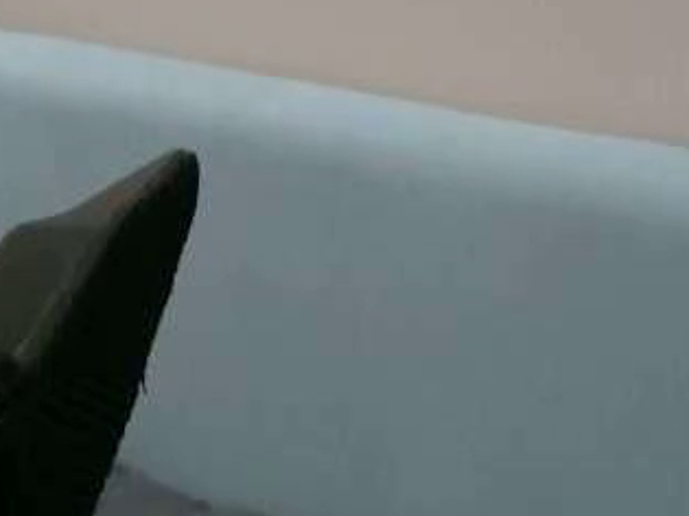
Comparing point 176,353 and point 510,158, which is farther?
point 176,353

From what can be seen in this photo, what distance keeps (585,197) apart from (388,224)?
0.644 feet

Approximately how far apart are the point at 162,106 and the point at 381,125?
25.6 centimetres

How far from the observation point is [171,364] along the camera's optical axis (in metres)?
0.897

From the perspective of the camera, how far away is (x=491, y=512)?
2.444ft

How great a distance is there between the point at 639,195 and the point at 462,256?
173 millimetres

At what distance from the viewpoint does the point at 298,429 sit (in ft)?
2.734

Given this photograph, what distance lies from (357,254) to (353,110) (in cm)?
11.2

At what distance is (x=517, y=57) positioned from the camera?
705 millimetres

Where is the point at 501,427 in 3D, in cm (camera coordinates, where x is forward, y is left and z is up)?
(71.4, -16.1, -12.8)

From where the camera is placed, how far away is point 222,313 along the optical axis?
842 millimetres

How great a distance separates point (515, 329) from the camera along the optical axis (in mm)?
683

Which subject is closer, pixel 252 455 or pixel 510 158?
pixel 510 158

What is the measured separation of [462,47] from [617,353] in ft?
0.921

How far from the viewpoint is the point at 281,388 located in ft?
2.724

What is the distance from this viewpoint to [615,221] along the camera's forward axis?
2.027 ft

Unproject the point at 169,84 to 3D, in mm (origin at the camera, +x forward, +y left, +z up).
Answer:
(811, 194, 148)

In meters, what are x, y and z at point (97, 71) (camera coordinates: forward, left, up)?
(0.848, 0.286, 0.165)

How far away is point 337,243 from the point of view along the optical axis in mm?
749

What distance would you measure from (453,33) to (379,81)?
9.5 cm
